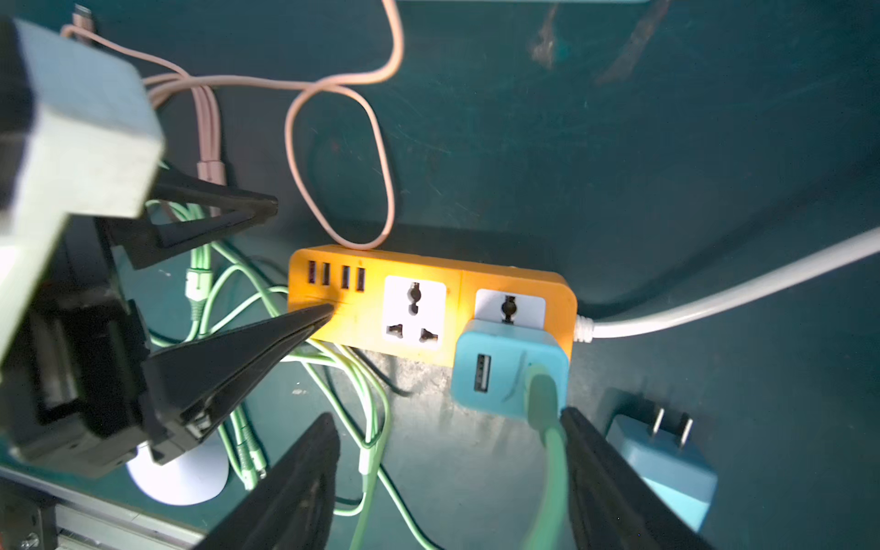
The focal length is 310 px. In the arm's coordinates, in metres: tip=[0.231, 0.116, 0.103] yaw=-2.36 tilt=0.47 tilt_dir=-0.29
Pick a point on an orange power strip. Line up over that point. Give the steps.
Orange power strip: at (370, 310)
Spot straight below the gripper: (455, 399)
Error right in the picture ≈ -0.058 m
Error up in the picture ≈ 0.020 m
Picture right, in the arm's axes = (cos(yaw), sin(yaw)) = (cos(-2.36), sin(-2.36)) = (-0.710, -0.704)
Picture up, in the arm's axes = (-sin(yaw), cos(yaw)) = (0.704, -0.710)
Move = error right × picture right + error up × picture up = -0.058 × (-0.710, -0.704) + 0.020 × (0.704, -0.710) = (0.055, 0.027) m
Target = tip + move = (0.231, 0.116) + (0.055, 0.027) = (0.286, 0.143) m
Length of the move = √(0.055² + 0.027²) = 0.061 m
Already lined up (within 0.02 m)? 0.061 ≥ 0.02, so no
